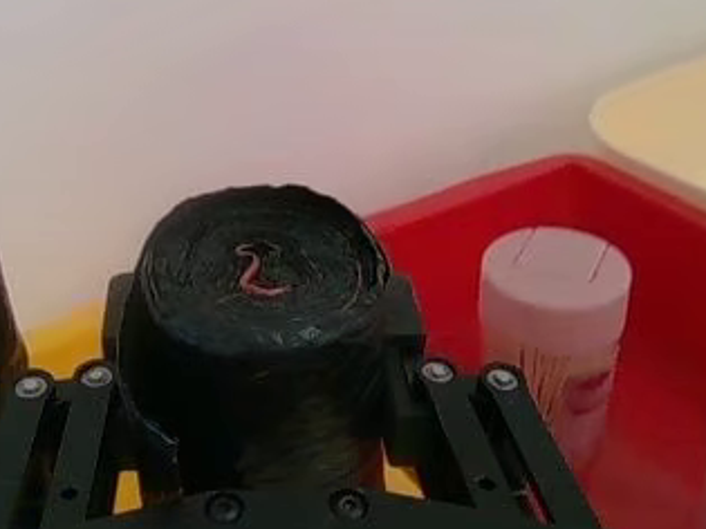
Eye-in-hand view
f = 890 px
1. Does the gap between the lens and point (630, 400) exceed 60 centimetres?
No.
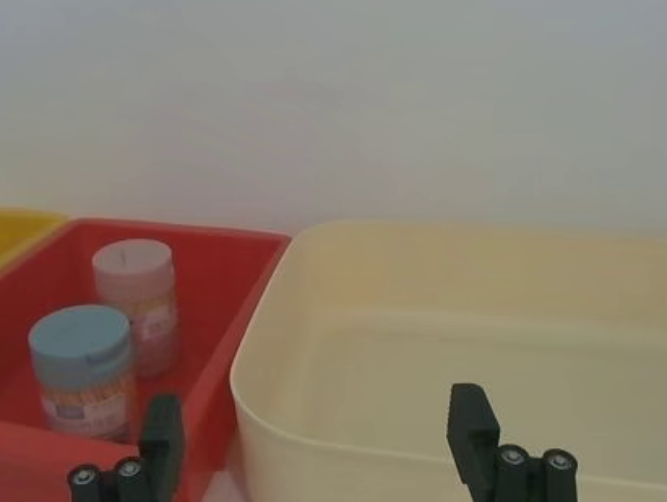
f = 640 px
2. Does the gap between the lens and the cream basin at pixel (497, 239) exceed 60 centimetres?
No.
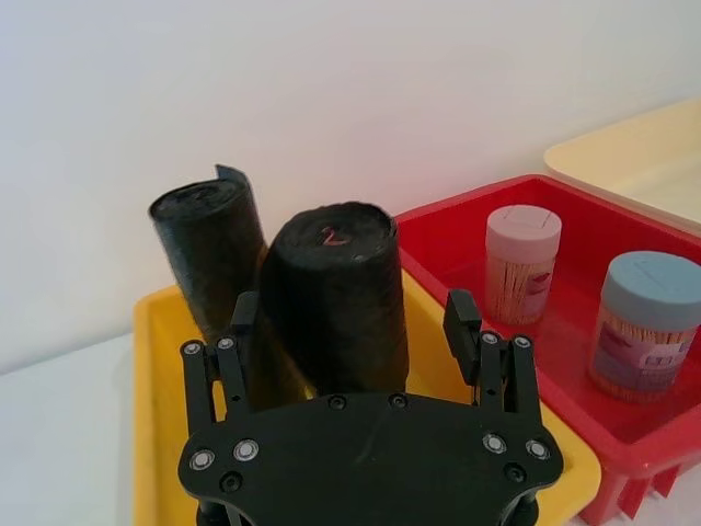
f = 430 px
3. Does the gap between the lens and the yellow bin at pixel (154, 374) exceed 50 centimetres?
No.
